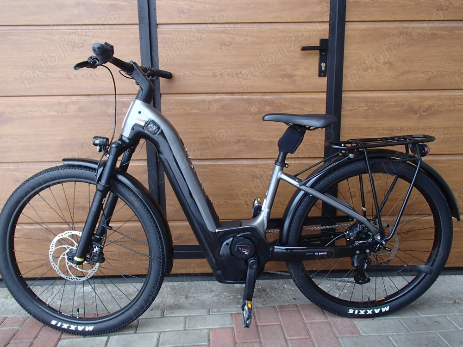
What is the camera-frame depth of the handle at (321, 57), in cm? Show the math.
Edges: (320, 38), (320, 77)
Physical span parallel to the image plane ≈ 17.3 cm
Apparent span = 77 - 38 = 39 px
Focal length ≈ 370 px
Distance from the camera = focal length · physical span / apparent span = 370 · 17.3 / 39 = 164.1 cm
